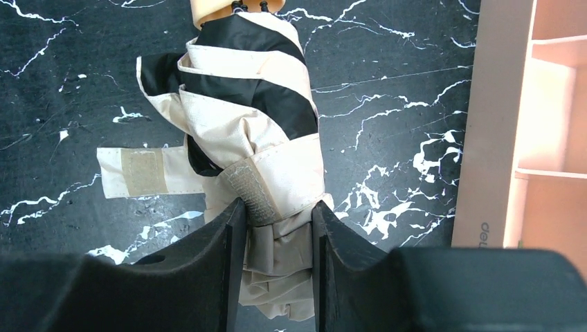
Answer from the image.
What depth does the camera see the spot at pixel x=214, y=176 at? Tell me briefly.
Somewhere near 0.138 m.
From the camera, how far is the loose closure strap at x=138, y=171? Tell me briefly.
0.174 m or so.
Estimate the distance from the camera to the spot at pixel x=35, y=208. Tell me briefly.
The camera is 0.164 m from the spot at pixel x=35, y=208.
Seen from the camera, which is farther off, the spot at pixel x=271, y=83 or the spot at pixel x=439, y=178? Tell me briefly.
The spot at pixel x=439, y=178 is farther.
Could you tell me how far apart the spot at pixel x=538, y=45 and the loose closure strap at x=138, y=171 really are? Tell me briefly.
~0.255 m
